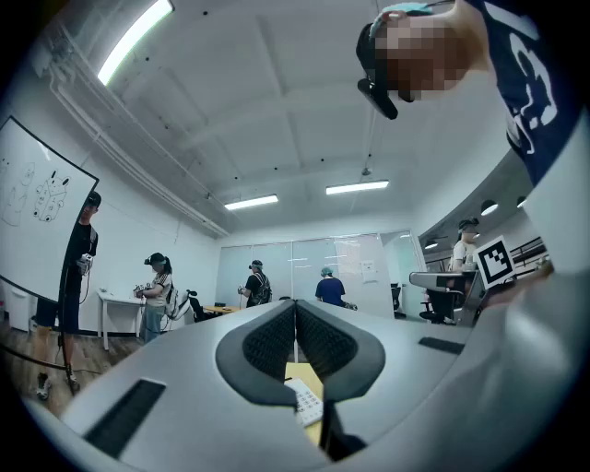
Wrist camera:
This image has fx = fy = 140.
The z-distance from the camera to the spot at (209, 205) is 13.1 ft.
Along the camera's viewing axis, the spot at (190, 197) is 10.8 ft out.
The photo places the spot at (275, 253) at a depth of 12.3 ft.
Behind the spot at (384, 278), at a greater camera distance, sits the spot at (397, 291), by 2.6 ft.
